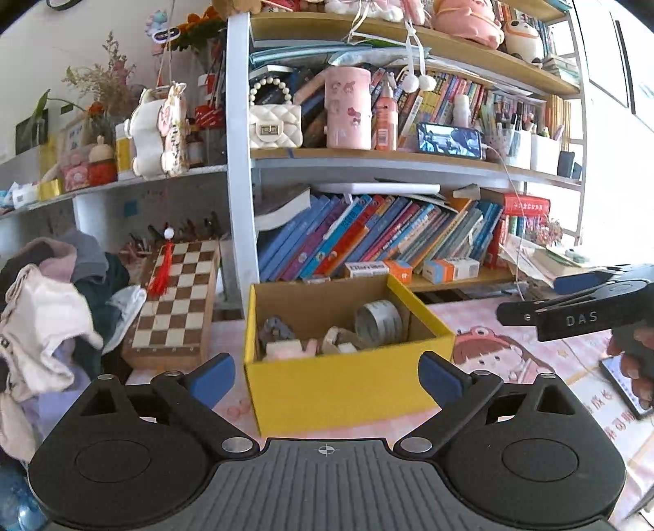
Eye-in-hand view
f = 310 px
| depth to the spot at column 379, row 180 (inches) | 31 |
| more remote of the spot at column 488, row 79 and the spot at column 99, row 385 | spot at column 488, row 79 |
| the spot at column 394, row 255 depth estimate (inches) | 28 |
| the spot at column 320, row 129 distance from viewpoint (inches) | 22 |
